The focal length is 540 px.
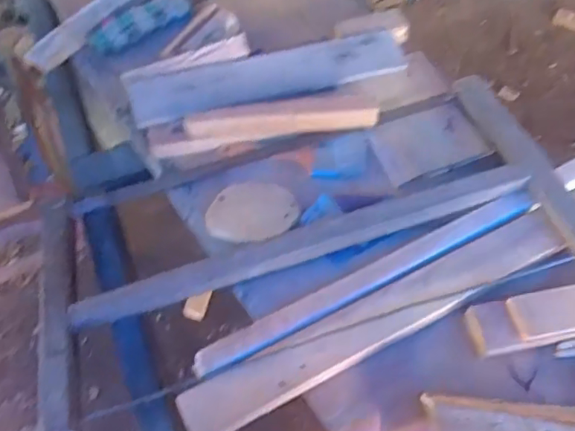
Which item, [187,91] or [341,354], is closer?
[341,354]

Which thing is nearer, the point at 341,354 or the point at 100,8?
the point at 341,354

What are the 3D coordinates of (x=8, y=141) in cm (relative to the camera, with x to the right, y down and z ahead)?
(-57.5, -15.3, 113.6)

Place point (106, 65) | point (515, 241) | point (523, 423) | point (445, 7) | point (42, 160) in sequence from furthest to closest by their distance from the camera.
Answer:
point (445, 7), point (42, 160), point (106, 65), point (515, 241), point (523, 423)

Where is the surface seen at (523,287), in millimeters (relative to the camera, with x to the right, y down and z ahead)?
(247, 75, 563)

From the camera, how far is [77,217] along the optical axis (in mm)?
681

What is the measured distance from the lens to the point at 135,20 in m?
0.82

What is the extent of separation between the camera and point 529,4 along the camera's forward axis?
1.89m

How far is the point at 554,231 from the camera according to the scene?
59.3 cm

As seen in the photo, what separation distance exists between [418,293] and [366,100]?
0.954ft

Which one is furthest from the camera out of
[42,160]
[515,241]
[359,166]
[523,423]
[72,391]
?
[42,160]

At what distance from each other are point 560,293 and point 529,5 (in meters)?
1.71

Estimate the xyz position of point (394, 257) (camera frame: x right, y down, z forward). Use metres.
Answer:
(0.117, 0.046, 0.590)

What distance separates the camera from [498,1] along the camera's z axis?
1.85 m

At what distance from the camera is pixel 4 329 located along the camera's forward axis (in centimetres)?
138.8

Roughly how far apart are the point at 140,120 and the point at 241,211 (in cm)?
19.6

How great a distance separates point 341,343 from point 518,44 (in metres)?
1.58

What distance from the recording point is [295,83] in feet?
2.43

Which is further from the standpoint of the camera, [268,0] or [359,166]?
[268,0]

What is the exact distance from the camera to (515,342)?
1.767ft

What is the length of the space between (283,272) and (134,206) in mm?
788

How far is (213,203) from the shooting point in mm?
662

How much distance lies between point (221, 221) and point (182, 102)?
19.0cm
